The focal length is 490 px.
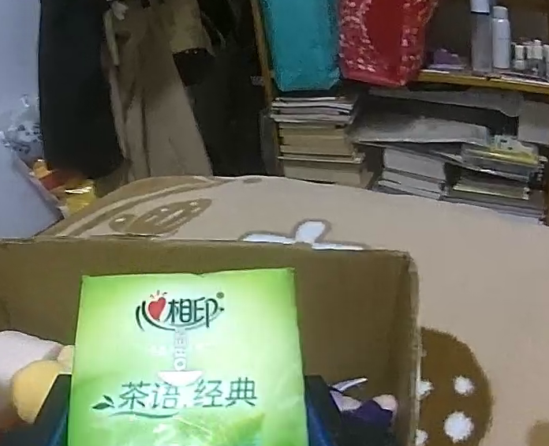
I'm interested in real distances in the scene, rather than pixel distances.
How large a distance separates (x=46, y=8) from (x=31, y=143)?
1.102ft

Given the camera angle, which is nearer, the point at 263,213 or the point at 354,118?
the point at 263,213

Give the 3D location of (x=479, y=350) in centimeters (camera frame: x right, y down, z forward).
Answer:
(13.5, 7.8, 28.9)

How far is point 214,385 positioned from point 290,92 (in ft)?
3.478

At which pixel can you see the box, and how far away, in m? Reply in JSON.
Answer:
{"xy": [408, 323], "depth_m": 0.165}

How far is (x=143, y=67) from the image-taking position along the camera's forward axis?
107.1 centimetres

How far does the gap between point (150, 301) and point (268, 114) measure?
1.079 m

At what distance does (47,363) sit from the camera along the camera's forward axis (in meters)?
0.183

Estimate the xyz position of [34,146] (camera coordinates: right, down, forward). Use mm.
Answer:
(-578, -197, 1078)

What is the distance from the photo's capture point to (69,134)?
1050 mm

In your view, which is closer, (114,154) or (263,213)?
(263,213)

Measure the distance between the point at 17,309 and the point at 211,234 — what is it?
0.219m

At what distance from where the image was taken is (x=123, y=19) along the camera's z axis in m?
0.987

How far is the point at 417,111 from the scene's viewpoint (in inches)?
42.52

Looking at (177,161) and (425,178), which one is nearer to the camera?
(425,178)

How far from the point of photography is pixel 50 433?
0.081 m

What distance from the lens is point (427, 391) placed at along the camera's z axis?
0.863ft

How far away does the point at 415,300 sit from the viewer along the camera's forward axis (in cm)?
16.8
